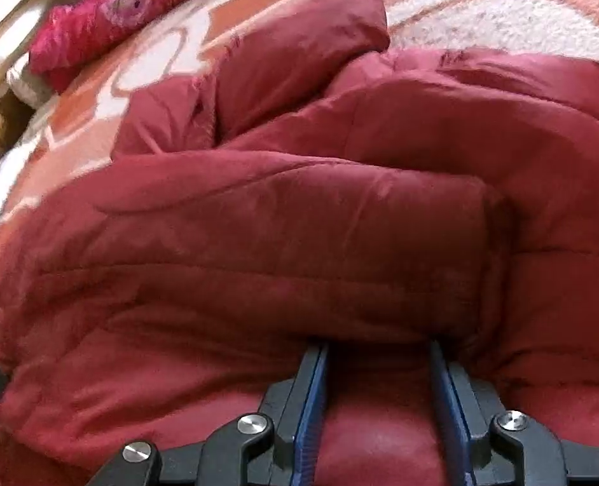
[INFO] the surface at (175, 175) camera depth: 0.13 m
[INFO] the surface at (570, 54) vs the surface at (365, 150) nearer: the surface at (365, 150)
[INFO] direct distance the surface at (435, 361)–the surface at (175, 175): 0.10 m
[INFO] the surface at (381, 101) depth from viewpoint: 0.12 m
[INFO] dist the surface at (594, 93) to the surface at (570, 54): 0.12 m
